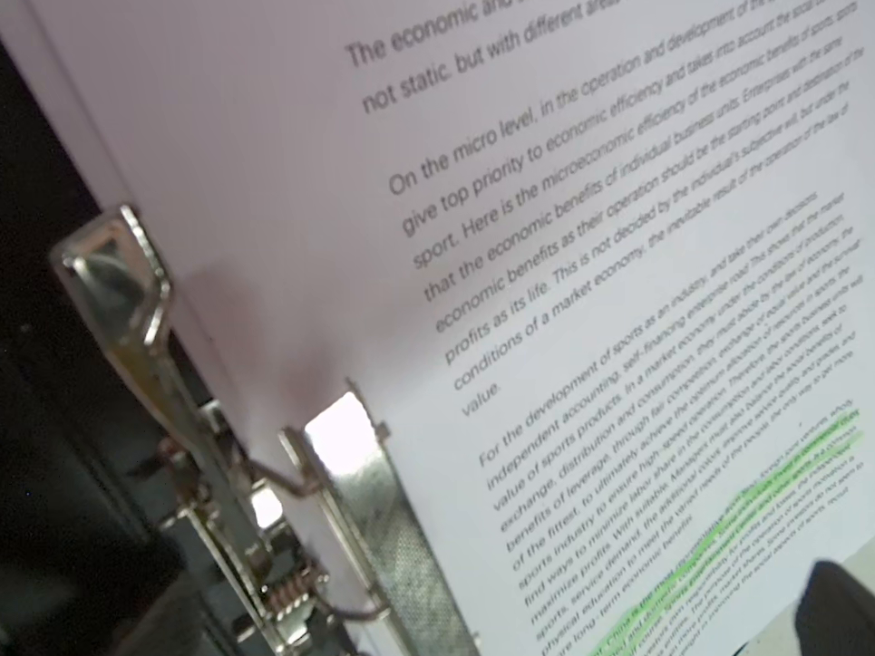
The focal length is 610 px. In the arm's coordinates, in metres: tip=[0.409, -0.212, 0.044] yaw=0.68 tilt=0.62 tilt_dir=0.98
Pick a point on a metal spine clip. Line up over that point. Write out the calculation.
Metal spine clip: pixel (393, 554)
Spot straight below the gripper: (456, 584)
Gap right in the image ~ -0.010 m
Gap up in the image ~ 0.011 m
Image right, in the arm's axes = (cos(yaw), sin(yaw)) = (cos(0.68), sin(0.68)) = (0.778, 0.629)
Image up, in the arm's axes = (-sin(yaw), cos(yaw)) = (-0.629, 0.778)
Move = gap right * image right + gap up * image up = -0.010 * (0.778, 0.629) + 0.011 * (-0.629, 0.778) = (-0.015, 0.002) m
New position = tip + move = (0.409, -0.212) + (-0.015, 0.002) = (0.394, -0.210) m
Length of the move = sqrt((-0.015)**2 + 0.002**2) = 0.015 m
Lined up before moving (within 0.02 m)? 0.015 < 0.02, so yes
